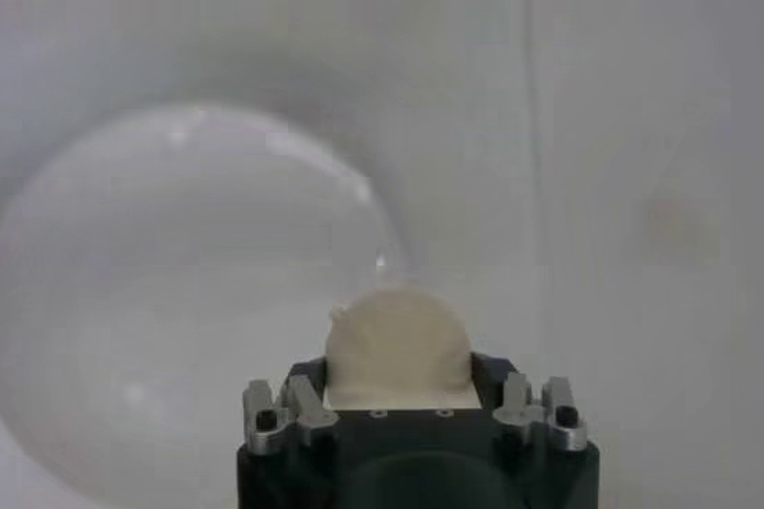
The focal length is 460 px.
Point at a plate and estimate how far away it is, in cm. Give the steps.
Pixel: (141, 278)
Opposite edges: (48, 466), (278, 119)
Span in pixels = √((278 - 48)² + (466 - 119)²) = 416 px
True span ≈ 30.6 cm
Depth = focal length · true span / span in pixels = 460 · 30.6 / 416 = 33.8 cm
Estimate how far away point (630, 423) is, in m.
0.44
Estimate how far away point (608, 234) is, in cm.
44.5
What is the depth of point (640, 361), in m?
0.43
